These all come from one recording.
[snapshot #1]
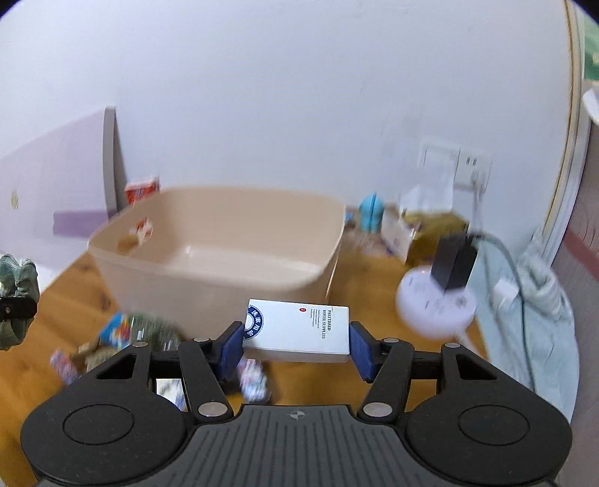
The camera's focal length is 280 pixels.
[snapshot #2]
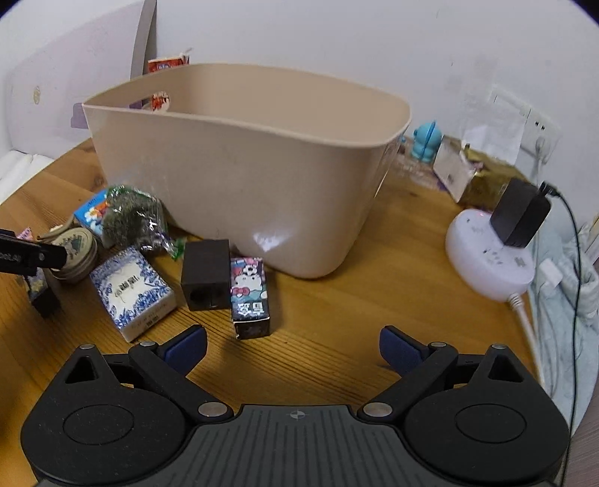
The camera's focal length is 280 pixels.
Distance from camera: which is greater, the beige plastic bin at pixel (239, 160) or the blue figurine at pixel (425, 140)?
The blue figurine is deeper.

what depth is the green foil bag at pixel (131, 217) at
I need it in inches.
Close to 8 in.

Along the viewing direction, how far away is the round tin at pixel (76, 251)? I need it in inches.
7 in from the camera.

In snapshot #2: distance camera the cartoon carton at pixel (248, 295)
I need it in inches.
7 in or so.

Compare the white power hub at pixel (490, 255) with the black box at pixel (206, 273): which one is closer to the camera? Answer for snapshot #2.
Pretty sure it's the black box.

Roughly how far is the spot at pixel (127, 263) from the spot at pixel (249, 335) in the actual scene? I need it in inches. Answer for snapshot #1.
It comes to 7 in.

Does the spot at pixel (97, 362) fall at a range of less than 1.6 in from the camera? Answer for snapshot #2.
Nope

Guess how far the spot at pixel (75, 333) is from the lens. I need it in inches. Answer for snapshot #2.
About 6 in from the camera.

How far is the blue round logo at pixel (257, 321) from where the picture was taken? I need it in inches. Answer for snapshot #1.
I'd estimate 5 in.

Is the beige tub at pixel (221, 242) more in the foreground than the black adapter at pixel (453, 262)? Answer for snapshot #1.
Nope

